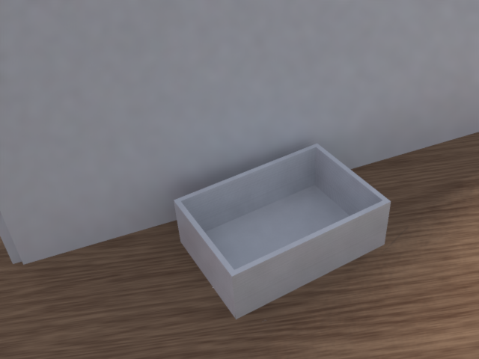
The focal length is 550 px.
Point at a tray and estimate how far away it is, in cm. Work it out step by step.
Location: (279, 220)
Edges: (196, 263), (363, 179)
Apparent size = sqrt((363 - 196)^2 + (263 - 179)^2) = 187 px
Actual size: about 12.1 cm
Depth = focal length * actual size / apparent size = 550 * 12.1 / 187 = 35.6 cm
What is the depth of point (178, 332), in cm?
32.3
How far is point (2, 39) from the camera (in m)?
0.285
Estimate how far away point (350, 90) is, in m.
0.389
